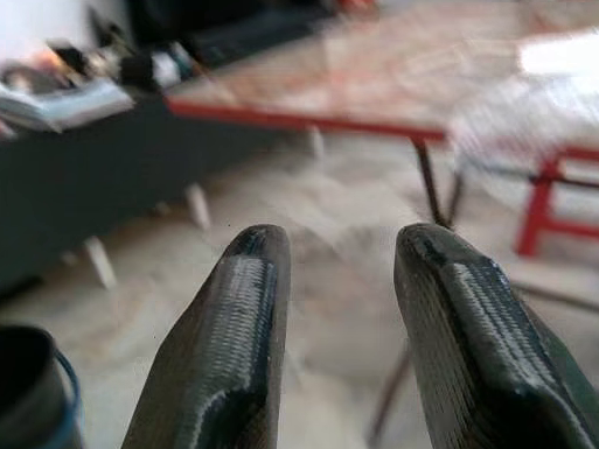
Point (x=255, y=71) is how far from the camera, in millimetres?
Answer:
roughly 716 millimetres
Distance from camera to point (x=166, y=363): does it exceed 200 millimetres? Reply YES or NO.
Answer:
NO
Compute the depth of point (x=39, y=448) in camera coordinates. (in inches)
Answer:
roughly 35.0 inches
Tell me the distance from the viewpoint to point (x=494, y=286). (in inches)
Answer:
roughly 2.7 inches
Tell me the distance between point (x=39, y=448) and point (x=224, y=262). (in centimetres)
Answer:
roughly 102.1 centimetres
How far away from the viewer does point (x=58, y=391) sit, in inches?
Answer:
roughly 36.2 inches
